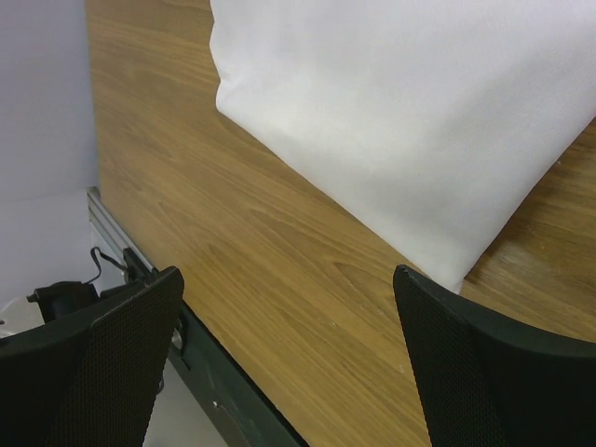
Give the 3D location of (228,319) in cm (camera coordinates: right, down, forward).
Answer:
(-7.6, 10.0, 38.8)

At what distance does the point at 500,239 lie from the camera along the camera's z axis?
172mm

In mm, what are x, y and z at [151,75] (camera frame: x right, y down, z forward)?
(-165, -165, 401)

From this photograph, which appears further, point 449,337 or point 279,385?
point 279,385

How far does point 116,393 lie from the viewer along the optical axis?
0.312 ft

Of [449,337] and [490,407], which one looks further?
[449,337]

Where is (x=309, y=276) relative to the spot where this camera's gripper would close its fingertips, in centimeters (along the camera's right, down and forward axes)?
(1.3, 1.9, 12.8)

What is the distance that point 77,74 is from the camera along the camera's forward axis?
0.596 metres

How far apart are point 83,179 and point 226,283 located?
18.76 inches

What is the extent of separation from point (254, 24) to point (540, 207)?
18.3 cm

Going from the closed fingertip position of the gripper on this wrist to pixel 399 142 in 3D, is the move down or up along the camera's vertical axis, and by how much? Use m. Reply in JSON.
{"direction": "up", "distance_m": 0.057}

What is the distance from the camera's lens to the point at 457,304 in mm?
98

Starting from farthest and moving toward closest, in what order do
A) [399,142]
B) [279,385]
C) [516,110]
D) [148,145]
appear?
[148,145] > [279,385] > [399,142] > [516,110]

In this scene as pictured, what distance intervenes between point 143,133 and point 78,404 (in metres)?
0.425

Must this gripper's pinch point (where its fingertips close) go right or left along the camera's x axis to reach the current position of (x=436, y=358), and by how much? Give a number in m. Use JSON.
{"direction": "right", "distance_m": 0.044}

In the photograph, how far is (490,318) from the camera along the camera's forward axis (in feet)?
0.290

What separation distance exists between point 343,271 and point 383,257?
3.6 cm

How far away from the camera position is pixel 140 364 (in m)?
0.108

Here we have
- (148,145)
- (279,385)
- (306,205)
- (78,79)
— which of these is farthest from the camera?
(78,79)

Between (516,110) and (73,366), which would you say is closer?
(73,366)

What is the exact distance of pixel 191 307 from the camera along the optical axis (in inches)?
17.76

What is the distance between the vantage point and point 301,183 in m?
0.263

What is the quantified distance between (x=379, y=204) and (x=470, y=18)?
85mm

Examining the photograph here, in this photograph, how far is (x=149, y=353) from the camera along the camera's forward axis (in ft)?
0.376

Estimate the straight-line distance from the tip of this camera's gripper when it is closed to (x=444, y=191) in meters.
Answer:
0.077

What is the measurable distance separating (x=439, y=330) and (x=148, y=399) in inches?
3.58

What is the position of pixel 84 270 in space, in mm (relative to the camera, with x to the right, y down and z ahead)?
(-457, 95, 765)
